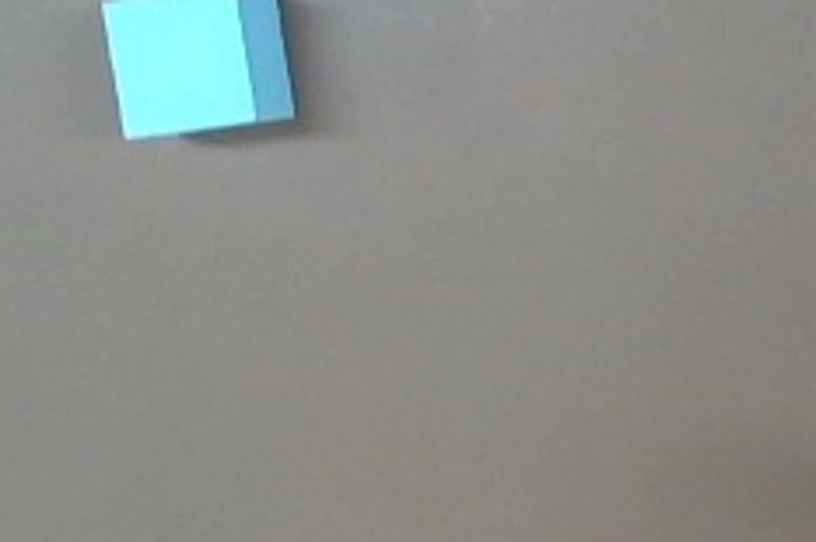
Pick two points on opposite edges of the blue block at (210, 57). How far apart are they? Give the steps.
Real span ≈ 7.3 cm
Opposite edges: (114, 71), (281, 48)
Span in the image = √((281 - 114)² + (71 - 48)²) = 169 px
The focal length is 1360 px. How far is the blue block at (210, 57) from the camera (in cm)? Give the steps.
Depth = focal length × real span / span in the image = 1360 × 7.3 / 169 = 58.7 cm
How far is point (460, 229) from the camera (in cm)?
64.2
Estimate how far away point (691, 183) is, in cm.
62.8
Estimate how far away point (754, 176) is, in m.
0.625
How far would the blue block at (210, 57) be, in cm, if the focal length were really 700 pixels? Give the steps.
Depth = focal length × real span / span in the image = 700 × 7.3 / 169 = 30.2 cm
